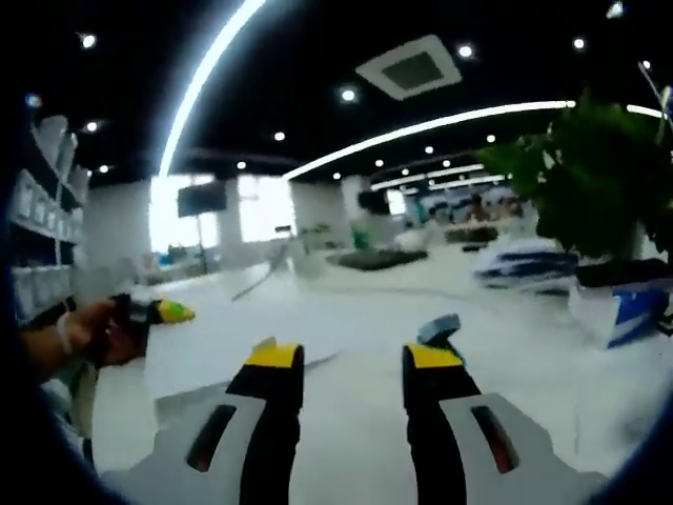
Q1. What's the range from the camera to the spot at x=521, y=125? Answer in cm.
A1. Its depth is about 310.3 cm.

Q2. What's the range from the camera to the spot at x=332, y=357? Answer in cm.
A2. Its depth is about 21.0 cm.

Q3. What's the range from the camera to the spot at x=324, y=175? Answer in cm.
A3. Its depth is about 541.9 cm.

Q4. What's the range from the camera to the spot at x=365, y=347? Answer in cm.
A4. Its depth is about 22.3 cm.

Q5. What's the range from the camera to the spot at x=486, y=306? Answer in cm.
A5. Its depth is about 26.2 cm.

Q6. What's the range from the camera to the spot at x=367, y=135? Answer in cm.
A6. Its depth is about 399.1 cm.

